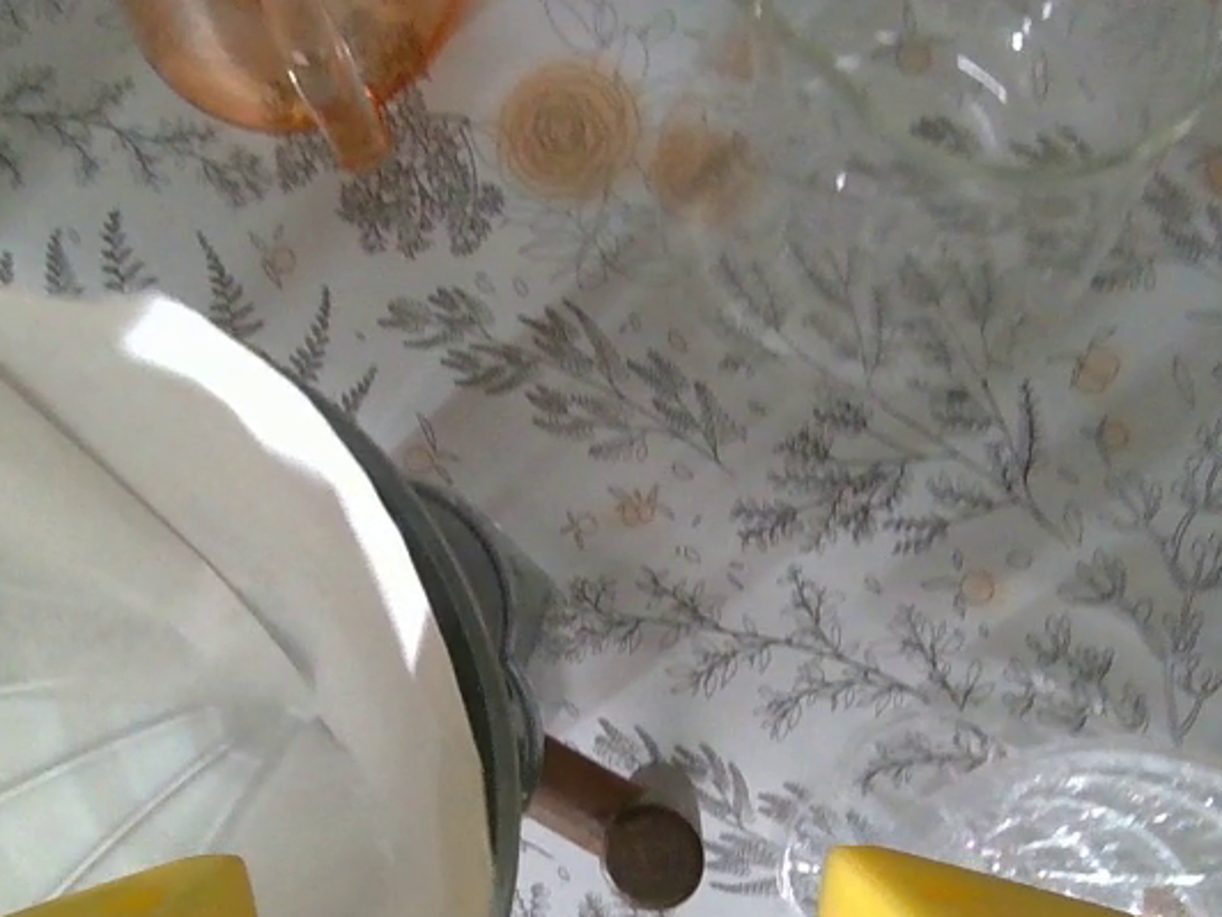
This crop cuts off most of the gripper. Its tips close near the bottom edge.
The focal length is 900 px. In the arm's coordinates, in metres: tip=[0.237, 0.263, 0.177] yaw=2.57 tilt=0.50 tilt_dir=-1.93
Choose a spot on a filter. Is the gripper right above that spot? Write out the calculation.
Filter: at (129, 621)
Spot straight below the gripper: (537, 892)
Offset right in the image ≈ -0.061 m
Offset up in the image ≈ 0.028 m
Image right, in the arm's axes = (cos(yaw), sin(yaw)) = (cos(2.57), sin(2.57)) = (-0.841, 0.541)
Image up, in the arm's axes = (-sin(yaw), cos(yaw)) = (-0.541, -0.841)
Move = offset right · image right + offset up · image up = -0.061 · (-0.841, 0.541) + 0.028 · (-0.541, -0.841) = (0.036, -0.057) m
New position = tip + move = (0.237, 0.263) + (0.036, -0.057) = (0.273, 0.206) m
Distance to move = √(0.036² + (-0.057)²) = 0.067 m
Lined up (within 0.02 m)? 0.067 ≥ 0.02, so no
